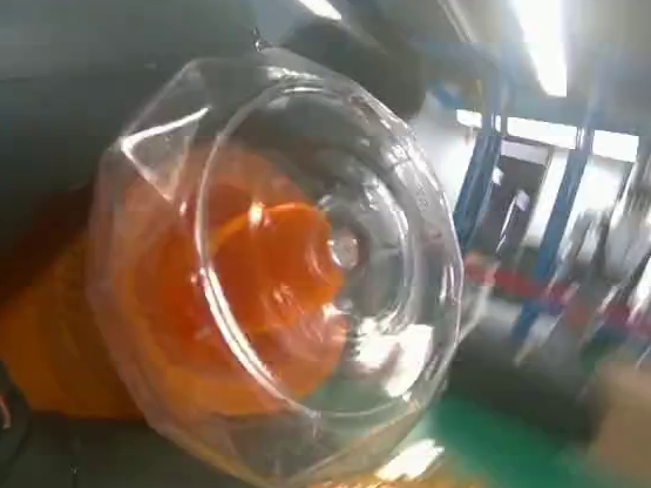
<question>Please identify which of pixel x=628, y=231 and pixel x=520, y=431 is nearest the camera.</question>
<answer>pixel x=520, y=431</answer>
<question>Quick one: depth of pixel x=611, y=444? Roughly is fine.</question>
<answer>about 679 mm</answer>
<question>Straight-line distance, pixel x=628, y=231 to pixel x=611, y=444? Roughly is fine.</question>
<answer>about 2556 mm</answer>
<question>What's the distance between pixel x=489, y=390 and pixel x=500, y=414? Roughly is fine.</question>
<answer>about 39 mm</answer>
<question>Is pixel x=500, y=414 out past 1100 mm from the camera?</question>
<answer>no</answer>
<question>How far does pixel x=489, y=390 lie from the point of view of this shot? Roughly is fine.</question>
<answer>about 765 mm</answer>
